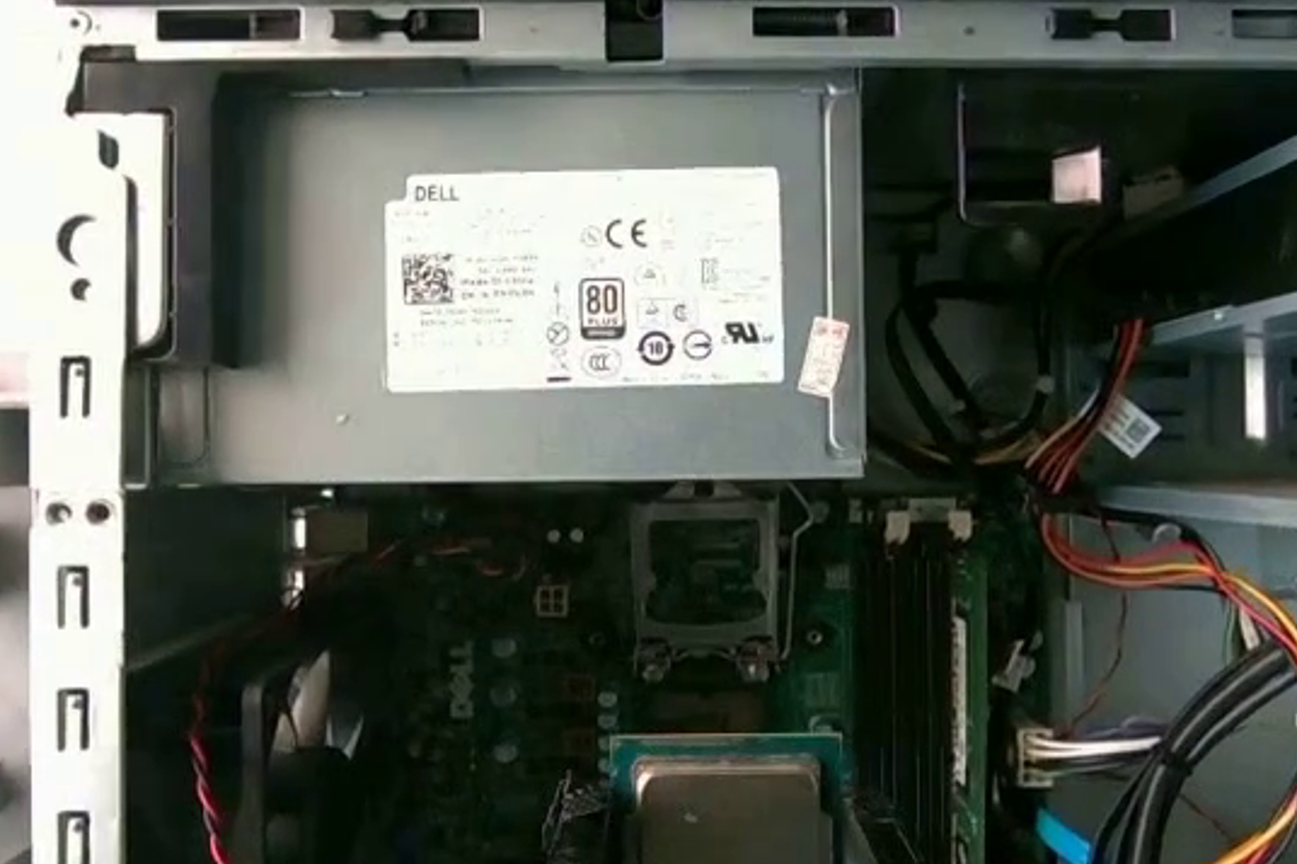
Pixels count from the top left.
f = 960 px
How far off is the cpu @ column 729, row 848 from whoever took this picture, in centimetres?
About 15.0 centimetres.
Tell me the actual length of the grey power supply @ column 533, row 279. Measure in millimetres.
It's about 121 millimetres long.
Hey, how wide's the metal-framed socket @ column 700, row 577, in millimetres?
Probably around 48 millimetres.
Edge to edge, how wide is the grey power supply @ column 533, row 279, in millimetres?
78 millimetres
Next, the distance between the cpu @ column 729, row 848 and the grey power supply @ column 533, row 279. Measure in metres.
About 0.109 metres, straight-line.
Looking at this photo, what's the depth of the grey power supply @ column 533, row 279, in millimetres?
It's 188 millimetres away.
